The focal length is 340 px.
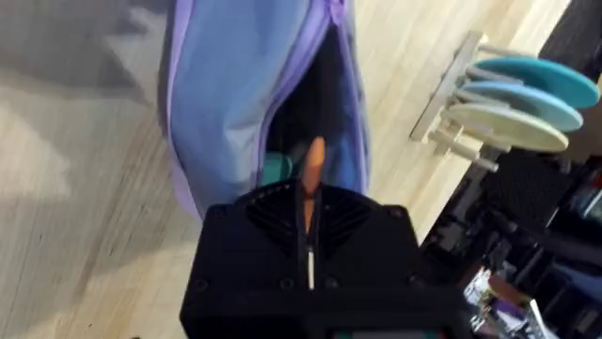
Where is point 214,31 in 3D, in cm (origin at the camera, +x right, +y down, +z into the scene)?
(-4.3, -6.4, 16.5)

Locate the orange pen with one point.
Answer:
[313, 162]

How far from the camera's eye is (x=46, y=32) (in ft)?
0.544

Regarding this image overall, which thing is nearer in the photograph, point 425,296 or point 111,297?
point 425,296

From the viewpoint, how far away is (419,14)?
0.306 m

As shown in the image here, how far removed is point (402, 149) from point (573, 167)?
2.702 m

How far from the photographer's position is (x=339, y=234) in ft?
0.463

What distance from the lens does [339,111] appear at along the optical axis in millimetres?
183

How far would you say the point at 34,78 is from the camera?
0.171 metres

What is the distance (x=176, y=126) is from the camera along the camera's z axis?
194mm

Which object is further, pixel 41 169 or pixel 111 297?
pixel 111 297

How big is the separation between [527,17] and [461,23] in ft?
0.433

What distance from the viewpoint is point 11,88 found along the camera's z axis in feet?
0.551

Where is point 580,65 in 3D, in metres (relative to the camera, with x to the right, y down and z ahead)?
(2.235, -0.805, 2.789)

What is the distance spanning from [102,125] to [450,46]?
0.321 metres

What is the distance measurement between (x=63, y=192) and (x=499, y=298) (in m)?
1.386

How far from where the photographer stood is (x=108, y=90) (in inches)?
7.58

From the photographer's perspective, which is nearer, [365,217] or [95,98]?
[365,217]
